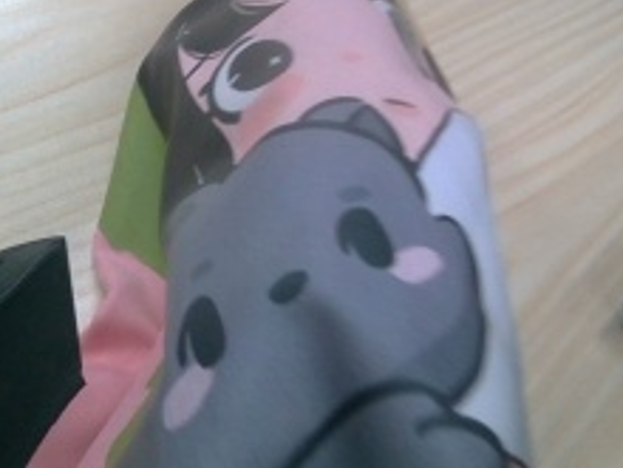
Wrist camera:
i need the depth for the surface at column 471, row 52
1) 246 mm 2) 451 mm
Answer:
1)
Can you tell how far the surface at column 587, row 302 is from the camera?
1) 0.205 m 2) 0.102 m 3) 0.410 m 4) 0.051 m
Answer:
1)
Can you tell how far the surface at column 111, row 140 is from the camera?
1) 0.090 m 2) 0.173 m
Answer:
2)
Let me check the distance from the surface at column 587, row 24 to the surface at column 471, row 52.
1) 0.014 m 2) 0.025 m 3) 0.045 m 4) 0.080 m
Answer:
4)
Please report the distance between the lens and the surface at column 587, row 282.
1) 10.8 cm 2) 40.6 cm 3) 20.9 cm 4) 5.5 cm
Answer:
3)
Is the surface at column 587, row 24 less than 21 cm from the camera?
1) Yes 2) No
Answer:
2)
